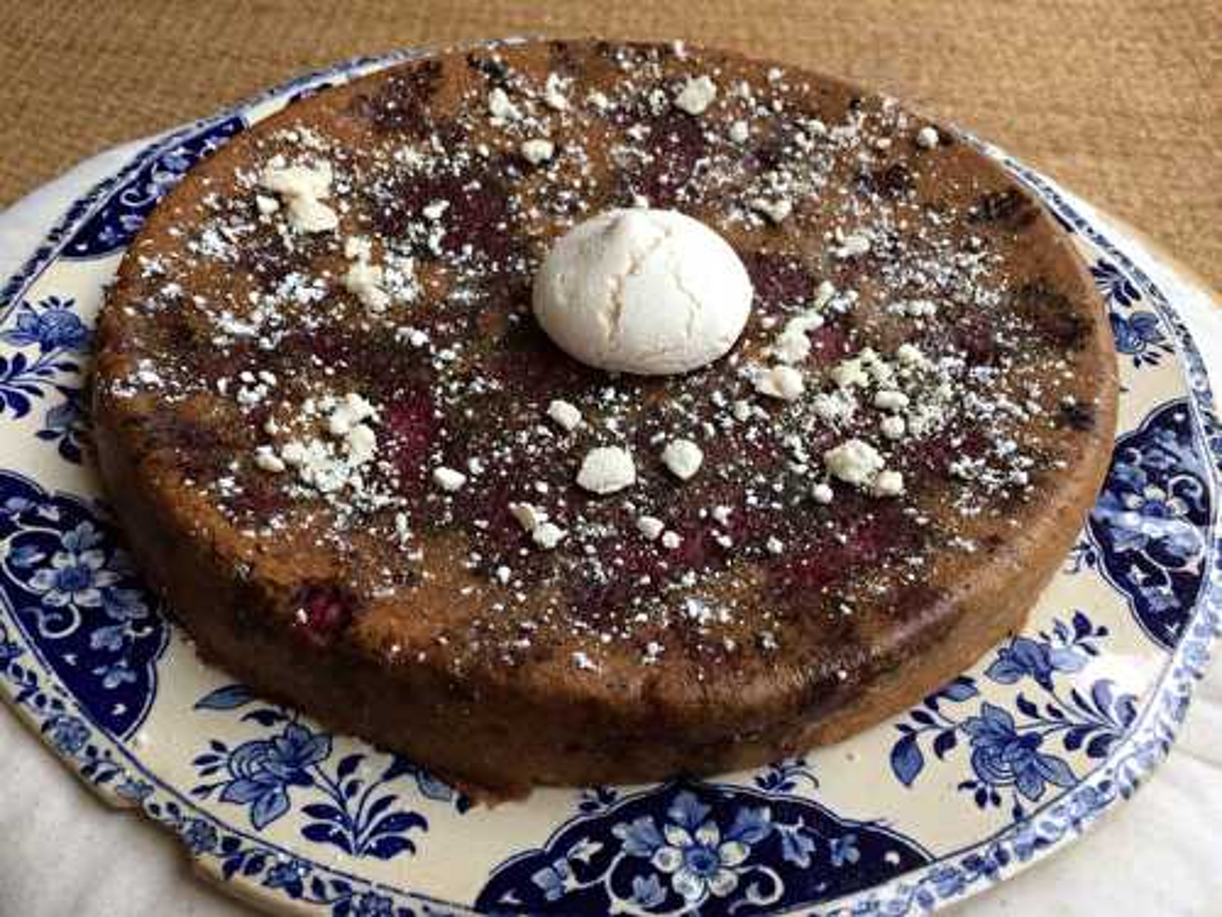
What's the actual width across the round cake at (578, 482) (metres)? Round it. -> Around 0.23 metres across.
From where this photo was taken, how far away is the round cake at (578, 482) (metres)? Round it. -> Estimated at 0.48 metres.
